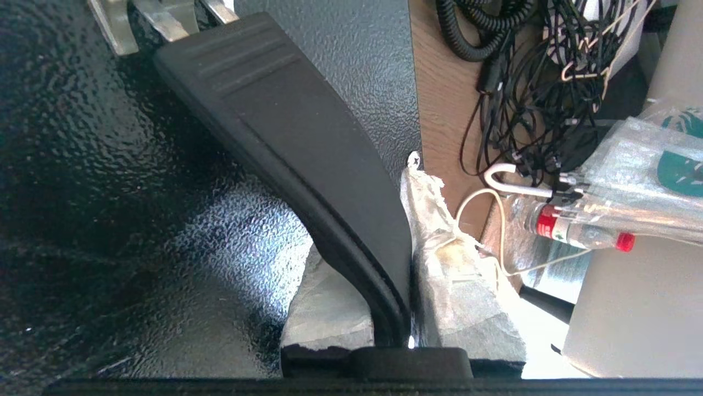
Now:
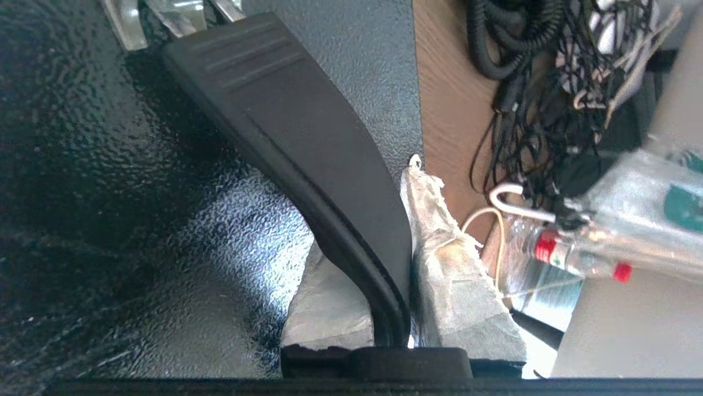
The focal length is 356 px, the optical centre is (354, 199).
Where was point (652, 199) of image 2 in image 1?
[646, 167]
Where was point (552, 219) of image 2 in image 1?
[549, 194]
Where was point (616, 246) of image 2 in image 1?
[613, 217]
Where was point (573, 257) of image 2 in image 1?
[575, 230]
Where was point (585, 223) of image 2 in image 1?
[579, 196]
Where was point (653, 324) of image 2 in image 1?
[661, 290]
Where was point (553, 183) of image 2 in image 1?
[554, 157]
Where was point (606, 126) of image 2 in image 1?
[603, 94]
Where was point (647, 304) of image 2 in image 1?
[654, 271]
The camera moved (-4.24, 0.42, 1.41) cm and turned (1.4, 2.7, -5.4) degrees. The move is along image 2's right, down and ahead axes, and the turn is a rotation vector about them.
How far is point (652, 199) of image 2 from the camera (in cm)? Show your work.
Same point in image 1: (646, 167)
Lens distortion: small
Corrected for the turn = (646, 167) rotated by (-1.4, -2.7, 5.4) degrees = (620, 203)
Disparity in x = 620 - 652 = -32 px
Pixels from centre = 620 - 354 = 266 px
Depth = (focal length * move right - pixels from centre * move ahead) / disparity = (356 * (-4.24) - 266 * 1.41) / (-32) = (-1509.44 - 375.06) / (-32) = -1884.5 / (-32) = 58.9 cm
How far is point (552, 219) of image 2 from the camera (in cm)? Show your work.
Same point in image 1: (549, 194)
Lens distortion: small
Corrected for the turn = (549, 194) rotated by (-1.4, -2.7, 5.4) degrees = (527, 220)
Disparity in x = 527 - 552 = -25 px
Pixels from centre = 527 - 354 = 173 px
Depth = (focal length * move right - pixels from centre * move ahead) / disparity = (356 * (-4.24) - 173 * 1.41) / (-25) = (-1509.44 - 243.93) / (-25) = -1753.37 / (-25) = 70.1 cm
